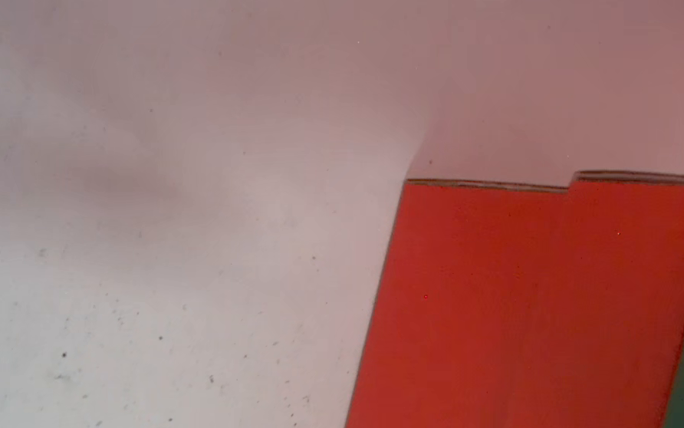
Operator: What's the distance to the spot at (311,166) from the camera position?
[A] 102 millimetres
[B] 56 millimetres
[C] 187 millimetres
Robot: C
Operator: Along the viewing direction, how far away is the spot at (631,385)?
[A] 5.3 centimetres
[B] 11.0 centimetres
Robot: B
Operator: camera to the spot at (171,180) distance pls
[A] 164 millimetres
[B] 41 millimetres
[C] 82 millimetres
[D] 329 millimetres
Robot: A
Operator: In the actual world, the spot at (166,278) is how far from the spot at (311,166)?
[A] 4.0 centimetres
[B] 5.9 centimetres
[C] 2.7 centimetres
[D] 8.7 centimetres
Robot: B
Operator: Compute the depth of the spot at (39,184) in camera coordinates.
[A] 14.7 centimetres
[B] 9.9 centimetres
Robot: A
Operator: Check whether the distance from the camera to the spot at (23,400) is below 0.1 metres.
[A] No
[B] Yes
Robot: A
